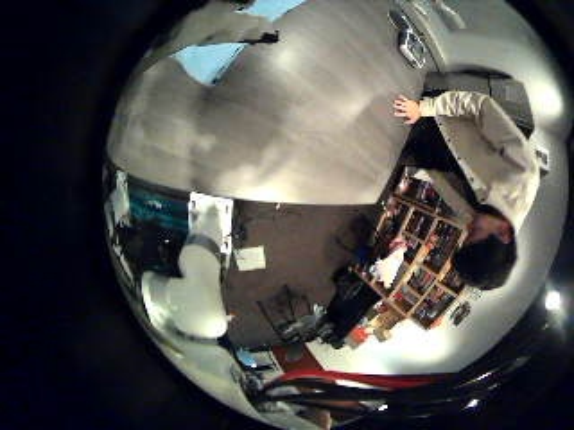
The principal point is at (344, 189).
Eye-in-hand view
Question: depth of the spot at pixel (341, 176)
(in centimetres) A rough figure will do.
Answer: Around 42 cm.

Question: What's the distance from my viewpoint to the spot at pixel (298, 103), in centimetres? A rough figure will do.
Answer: I'd say 27 cm.

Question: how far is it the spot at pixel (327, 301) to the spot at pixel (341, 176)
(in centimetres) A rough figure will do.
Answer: Estimated: 275 cm.

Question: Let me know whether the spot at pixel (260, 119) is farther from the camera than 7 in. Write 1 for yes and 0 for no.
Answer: 1

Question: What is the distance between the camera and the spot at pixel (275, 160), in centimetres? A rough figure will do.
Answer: That's 29 cm.

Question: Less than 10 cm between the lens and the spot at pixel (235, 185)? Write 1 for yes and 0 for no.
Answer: 0

